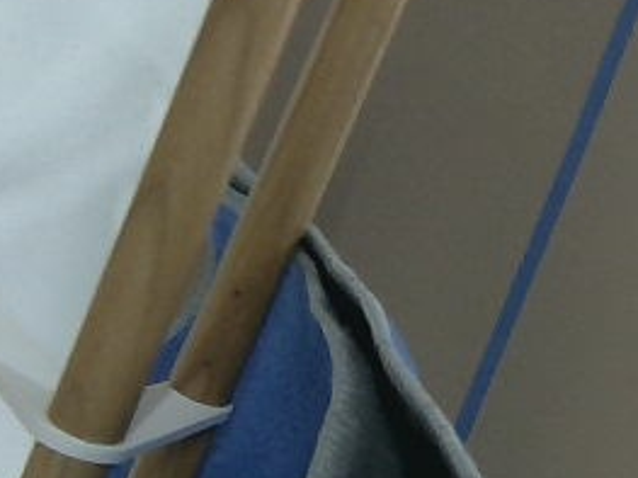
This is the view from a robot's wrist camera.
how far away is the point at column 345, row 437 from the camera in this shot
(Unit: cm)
19.0 cm
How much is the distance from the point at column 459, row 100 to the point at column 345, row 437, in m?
0.234 m
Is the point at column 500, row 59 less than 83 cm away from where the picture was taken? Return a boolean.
true
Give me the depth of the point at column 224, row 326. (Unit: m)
0.225 m
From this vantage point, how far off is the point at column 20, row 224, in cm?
32.9 cm
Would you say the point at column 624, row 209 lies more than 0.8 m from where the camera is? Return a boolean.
false
